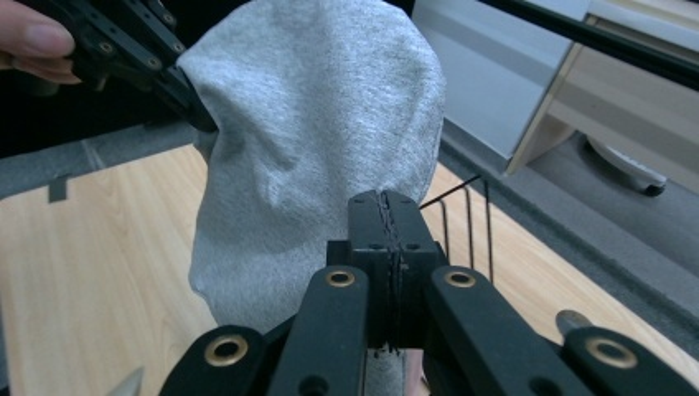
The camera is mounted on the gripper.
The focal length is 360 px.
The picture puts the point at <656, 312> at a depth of 3.7 feet.
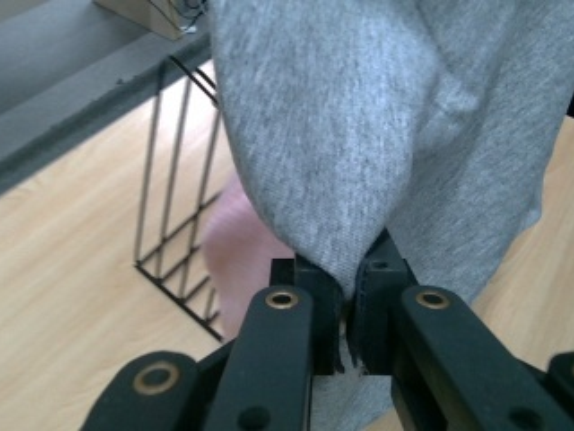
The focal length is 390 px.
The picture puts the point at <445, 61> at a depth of 0.4 feet.
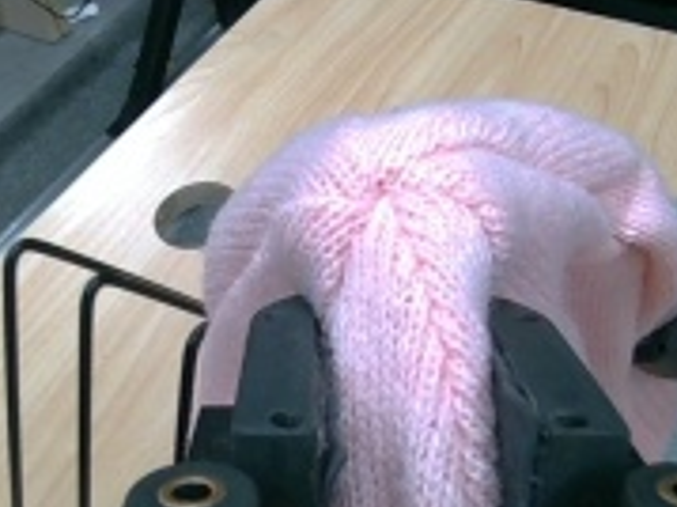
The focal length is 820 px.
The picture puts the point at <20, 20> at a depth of 5.3 feet.
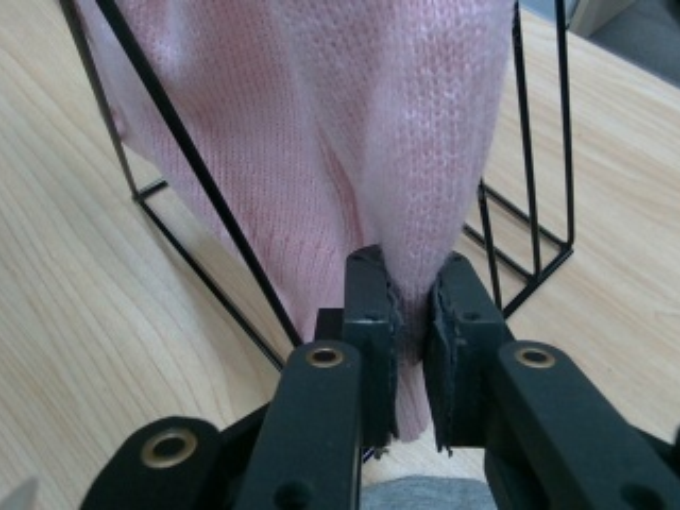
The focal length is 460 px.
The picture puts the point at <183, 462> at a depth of 0.2 feet.
